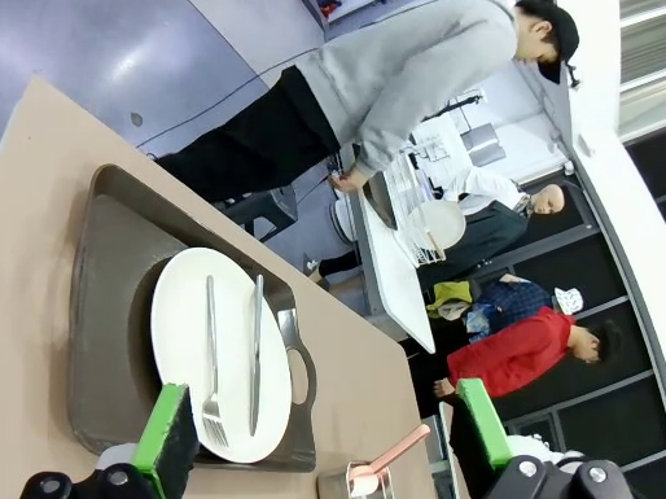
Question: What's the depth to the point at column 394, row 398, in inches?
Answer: Looks like 42.5 in.

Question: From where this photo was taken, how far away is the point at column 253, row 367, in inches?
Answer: The depth is 22.2 in.

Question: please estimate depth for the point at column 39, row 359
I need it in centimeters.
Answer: 31.2 cm.

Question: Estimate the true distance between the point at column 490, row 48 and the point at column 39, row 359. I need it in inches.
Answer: I'd say 41.0 in.

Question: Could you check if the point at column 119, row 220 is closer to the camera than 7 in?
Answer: No.

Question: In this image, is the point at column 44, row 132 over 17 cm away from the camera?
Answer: Yes.

